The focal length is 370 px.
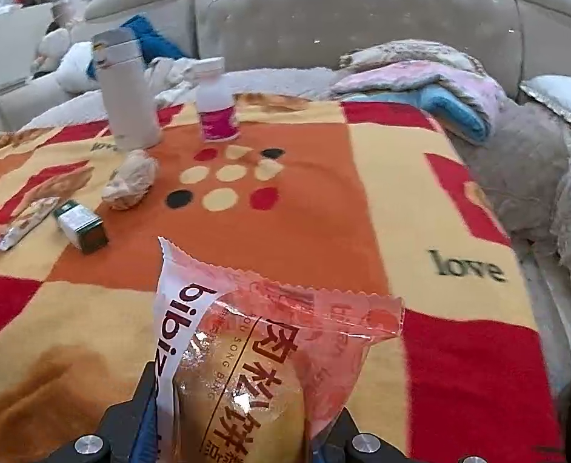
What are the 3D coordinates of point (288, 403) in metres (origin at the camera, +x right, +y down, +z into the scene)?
(0.002, 0.037, 0.074)

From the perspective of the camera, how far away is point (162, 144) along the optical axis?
1.553 ft

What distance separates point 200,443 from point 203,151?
38.9 cm

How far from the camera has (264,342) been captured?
81 millimetres

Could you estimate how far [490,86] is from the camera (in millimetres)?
925

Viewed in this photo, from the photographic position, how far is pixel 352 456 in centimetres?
7.2

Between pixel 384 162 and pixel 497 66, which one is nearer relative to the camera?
pixel 384 162

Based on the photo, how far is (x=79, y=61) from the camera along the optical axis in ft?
5.425

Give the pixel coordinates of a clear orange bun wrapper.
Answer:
[251,394]

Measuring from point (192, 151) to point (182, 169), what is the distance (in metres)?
0.051

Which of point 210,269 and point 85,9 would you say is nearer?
point 210,269

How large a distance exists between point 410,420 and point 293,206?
7.70 inches

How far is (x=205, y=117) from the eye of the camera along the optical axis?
1.452ft

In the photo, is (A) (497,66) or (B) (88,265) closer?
(B) (88,265)

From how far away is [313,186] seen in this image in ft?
1.076

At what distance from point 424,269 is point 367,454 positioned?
17.8cm

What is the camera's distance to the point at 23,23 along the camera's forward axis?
4.958 ft

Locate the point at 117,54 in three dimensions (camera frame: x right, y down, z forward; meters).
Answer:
(-0.195, -0.229, 0.396)
